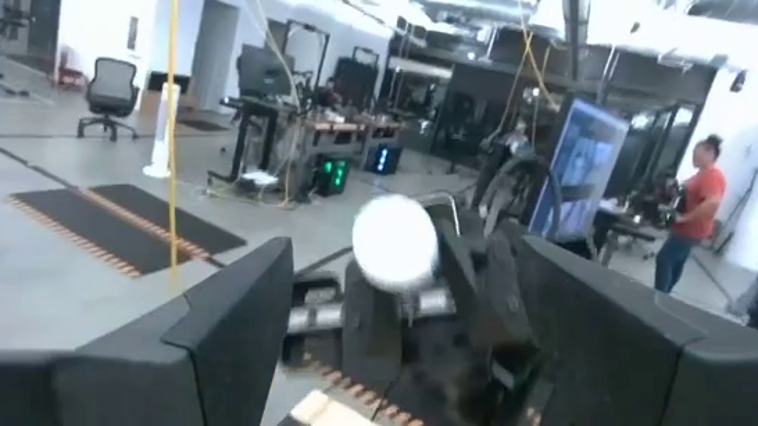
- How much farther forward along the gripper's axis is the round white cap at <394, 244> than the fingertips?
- 1.0 inches
